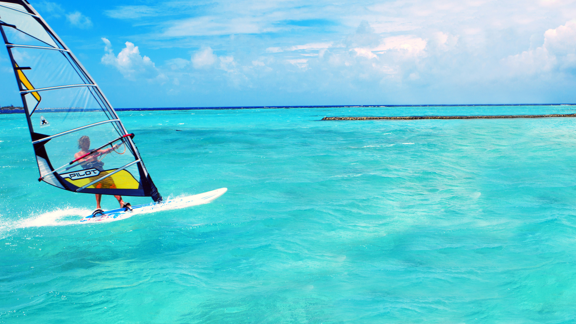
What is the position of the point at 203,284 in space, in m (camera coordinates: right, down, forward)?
(-1.38, 2.01, 6.35)

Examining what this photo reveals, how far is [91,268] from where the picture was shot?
23.0ft

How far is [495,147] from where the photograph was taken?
2412cm

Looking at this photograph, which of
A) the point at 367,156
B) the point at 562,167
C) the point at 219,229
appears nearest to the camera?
the point at 219,229

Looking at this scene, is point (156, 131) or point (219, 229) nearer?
point (219, 229)

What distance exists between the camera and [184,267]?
23.1 feet

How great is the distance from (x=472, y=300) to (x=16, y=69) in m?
8.72

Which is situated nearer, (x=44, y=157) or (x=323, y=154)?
(x=44, y=157)

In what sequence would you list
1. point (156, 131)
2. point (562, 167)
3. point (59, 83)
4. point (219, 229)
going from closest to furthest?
point (59, 83), point (219, 229), point (562, 167), point (156, 131)

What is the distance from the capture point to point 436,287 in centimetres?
607

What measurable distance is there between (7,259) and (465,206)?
10989 mm

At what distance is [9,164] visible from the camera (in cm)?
1984

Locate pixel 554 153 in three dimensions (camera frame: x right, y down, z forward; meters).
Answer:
(14.66, -0.46, 20.55)

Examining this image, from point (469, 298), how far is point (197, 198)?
26.9 ft

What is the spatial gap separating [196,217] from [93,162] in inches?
113

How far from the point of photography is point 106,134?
8576 millimetres

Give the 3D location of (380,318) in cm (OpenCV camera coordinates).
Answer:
(129, 216, 530)

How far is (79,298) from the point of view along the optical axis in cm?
594

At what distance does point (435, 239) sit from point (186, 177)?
10873 millimetres

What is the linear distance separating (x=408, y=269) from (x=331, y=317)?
210 centimetres

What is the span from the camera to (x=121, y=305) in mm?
5719

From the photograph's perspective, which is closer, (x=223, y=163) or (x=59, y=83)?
(x=59, y=83)

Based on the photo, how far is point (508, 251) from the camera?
743cm
